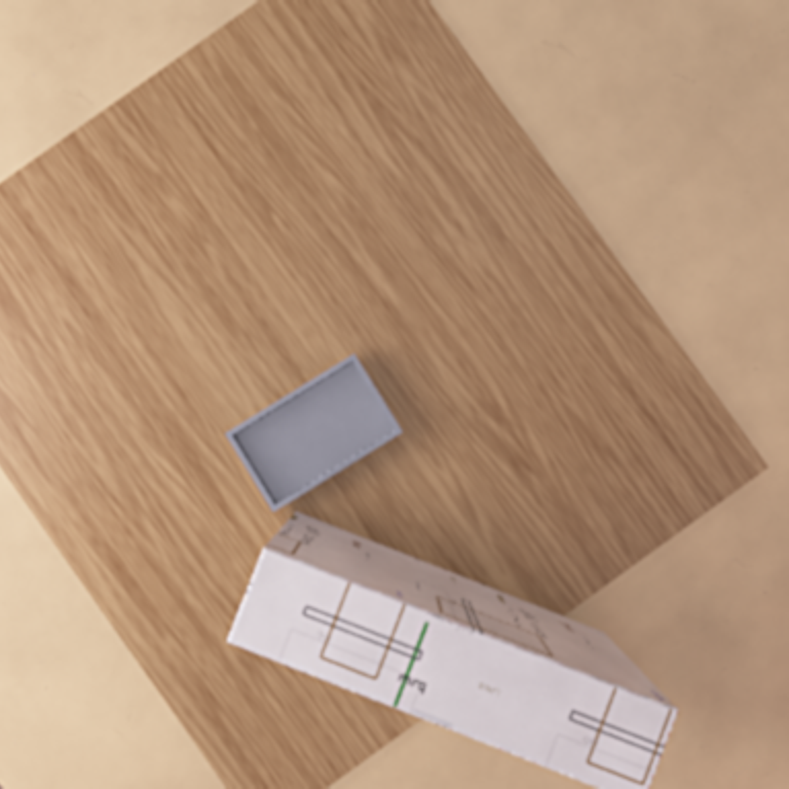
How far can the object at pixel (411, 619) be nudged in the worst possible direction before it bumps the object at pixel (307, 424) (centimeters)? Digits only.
0.7

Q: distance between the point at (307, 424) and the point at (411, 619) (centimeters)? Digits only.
13.4

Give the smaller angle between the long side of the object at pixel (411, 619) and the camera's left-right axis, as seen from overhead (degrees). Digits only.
21

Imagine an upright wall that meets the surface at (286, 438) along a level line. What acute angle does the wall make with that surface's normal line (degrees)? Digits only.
0

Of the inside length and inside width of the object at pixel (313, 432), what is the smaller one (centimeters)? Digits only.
4.5

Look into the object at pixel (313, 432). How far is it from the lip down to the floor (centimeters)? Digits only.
0.8

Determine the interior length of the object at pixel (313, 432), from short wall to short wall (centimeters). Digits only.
7.8

